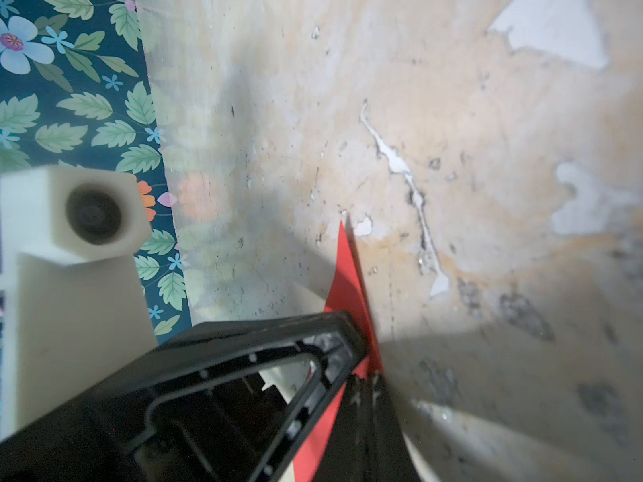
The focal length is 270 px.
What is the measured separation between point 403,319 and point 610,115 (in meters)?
0.061

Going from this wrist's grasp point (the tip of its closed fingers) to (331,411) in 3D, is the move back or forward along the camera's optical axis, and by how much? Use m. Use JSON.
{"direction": "forward", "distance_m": 0.021}

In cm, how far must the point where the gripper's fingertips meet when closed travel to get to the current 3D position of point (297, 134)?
9.4

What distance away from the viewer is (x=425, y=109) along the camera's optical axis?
0.201 feet

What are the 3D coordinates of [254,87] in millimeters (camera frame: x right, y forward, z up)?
(-33, 142, 73)

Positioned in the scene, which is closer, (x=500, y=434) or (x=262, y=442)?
(x=500, y=434)

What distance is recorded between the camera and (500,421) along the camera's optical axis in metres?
0.056

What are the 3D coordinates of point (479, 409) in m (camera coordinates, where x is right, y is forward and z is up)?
(0.038, 0.060, -0.037)

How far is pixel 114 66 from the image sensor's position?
1.877 ft

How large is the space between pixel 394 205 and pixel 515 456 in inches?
2.39

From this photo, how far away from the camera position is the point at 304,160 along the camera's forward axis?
0.363ft

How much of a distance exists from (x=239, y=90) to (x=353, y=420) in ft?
0.531

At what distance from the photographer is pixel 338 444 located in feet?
0.225

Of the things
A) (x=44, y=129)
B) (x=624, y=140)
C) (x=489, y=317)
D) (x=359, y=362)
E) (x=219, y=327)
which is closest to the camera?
(x=624, y=140)

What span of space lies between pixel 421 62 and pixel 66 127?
696 mm

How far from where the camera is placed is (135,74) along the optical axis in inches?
23.20

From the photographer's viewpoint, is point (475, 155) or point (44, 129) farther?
point (44, 129)

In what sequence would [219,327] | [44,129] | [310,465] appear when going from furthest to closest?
[44,129] > [310,465] > [219,327]

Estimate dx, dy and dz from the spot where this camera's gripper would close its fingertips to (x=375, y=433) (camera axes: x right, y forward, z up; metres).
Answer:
(0.000, -0.028, 0.004)

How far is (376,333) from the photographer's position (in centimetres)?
8.8

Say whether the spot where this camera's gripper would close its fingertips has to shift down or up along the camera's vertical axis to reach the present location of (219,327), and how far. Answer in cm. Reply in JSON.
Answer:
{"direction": "up", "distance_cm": 1.9}

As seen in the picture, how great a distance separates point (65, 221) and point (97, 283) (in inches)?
0.98

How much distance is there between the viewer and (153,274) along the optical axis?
622mm

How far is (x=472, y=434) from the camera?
0.063 metres

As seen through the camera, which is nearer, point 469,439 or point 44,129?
point 469,439

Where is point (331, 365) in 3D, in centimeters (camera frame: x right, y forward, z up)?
(0.4, 8.9, -3.8)
